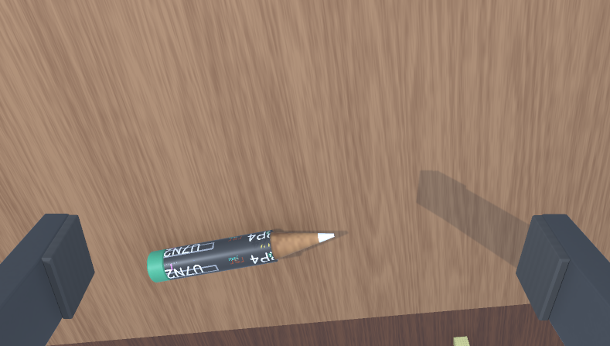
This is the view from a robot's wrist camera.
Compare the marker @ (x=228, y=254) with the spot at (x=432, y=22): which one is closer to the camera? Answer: The spot at (x=432, y=22)
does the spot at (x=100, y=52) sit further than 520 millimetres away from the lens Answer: Nope
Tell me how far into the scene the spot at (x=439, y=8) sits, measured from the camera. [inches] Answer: ~9.1 inches
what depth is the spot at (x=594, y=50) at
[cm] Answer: ~24.0 centimetres
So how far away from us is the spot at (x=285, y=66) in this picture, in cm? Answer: ~24.7 centimetres
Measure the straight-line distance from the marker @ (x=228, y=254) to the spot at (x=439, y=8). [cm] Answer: ~17.0 centimetres
